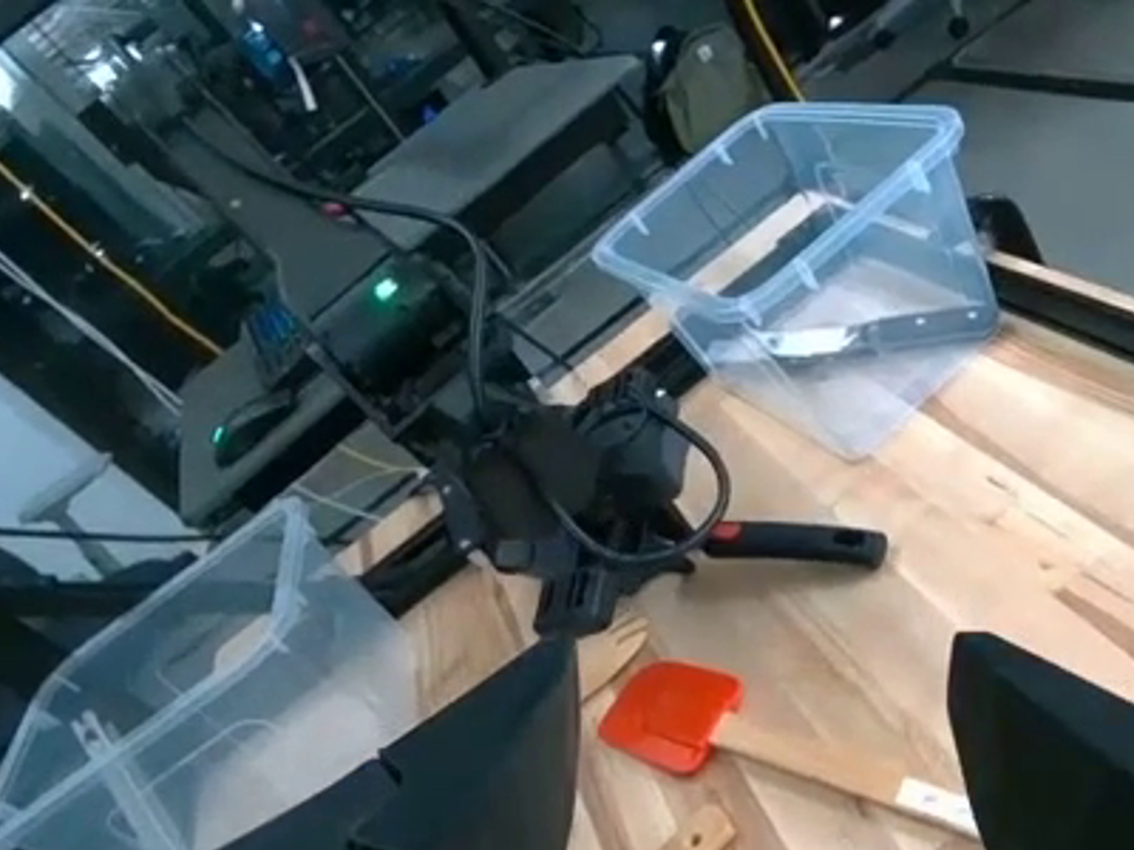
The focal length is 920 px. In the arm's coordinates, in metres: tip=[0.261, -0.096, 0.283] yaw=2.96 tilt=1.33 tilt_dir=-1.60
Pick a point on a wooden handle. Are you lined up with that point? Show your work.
Wooden handle: pixel (704, 837)
Where the gripper would land if it went straight down: below the image
Offset right in the image ≈ -0.177 m
Offset up in the image ≈ 0.192 m
Image right, in the arm's axes = (cos(yaw), sin(yaw)) = (cos(2.96), sin(2.96)) = (-0.984, 0.181)
Image up, in the arm's axes = (-sin(yaw), cos(yaw)) = (-0.181, -0.984)
Move = offset right × image right + offset up × image up = -0.177 × (-0.984, 0.181) + 0.192 × (-0.181, -0.984) = (0.139, -0.221) m
New position = tip + move = (0.261, -0.096) + (0.139, -0.221) = (0.400, -0.317) m
Length of the move = √(0.139² + (-0.221)²) = 0.261 m
Lined up (within 0.02 m)? 0.261 ≥ 0.02, so no
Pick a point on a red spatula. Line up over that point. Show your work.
Red spatula: pixel (670, 721)
Where the gripper would land if it went straight down: below the image
Offset right in the image ≈ -0.196 m
Offset up in the image ≈ 0.272 m
Image right, in the arm's axes = (cos(yaw), sin(yaw)) = (cos(2.96), sin(2.96)) = (-0.984, 0.181)
Image up, in the arm's axes = (-sin(yaw), cos(yaw)) = (-0.181, -0.984)
Move = offset right × image right + offset up × image up = -0.196 × (-0.984, 0.181) + 0.272 × (-0.181, -0.984) = (0.144, -0.303) m
New position = tip + move = (0.261, -0.096) + (0.144, -0.303) = (0.405, -0.399) m
Length of the move = √(0.144² + (-0.303)²) = 0.335 m
Lined up before the move (within 0.02 m)? 0.335 ≥ 0.02, so no
